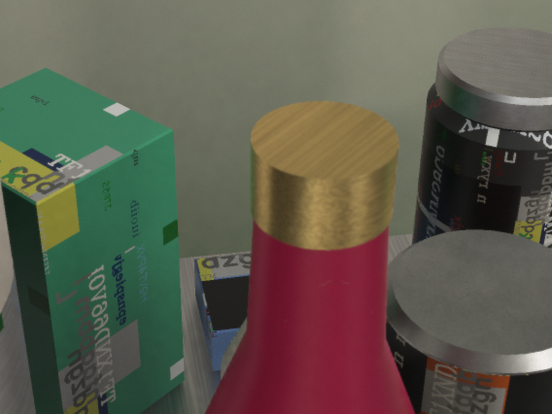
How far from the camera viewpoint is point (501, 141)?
1.423ft

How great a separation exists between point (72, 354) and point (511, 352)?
6.65 inches

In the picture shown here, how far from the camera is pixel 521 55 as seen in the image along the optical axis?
0.452 metres

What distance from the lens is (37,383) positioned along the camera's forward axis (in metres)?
0.445

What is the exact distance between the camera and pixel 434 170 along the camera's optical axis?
1.512 feet

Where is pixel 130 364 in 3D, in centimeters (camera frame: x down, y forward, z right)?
(6.5, 46.3, -5.9)

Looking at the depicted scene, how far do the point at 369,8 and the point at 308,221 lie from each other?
647 mm

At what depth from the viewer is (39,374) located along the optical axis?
17.34 inches

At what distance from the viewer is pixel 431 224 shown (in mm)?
474

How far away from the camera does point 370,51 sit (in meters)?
0.871

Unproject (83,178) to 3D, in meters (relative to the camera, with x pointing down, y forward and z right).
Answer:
(-0.010, 0.398, -0.068)

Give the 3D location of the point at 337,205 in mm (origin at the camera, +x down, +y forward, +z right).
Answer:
(0, 221, 12)

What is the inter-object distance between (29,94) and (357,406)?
0.241 meters

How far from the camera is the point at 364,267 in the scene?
23.4 cm

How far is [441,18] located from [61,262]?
1.736 ft

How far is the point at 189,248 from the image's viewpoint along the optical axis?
0.945 meters
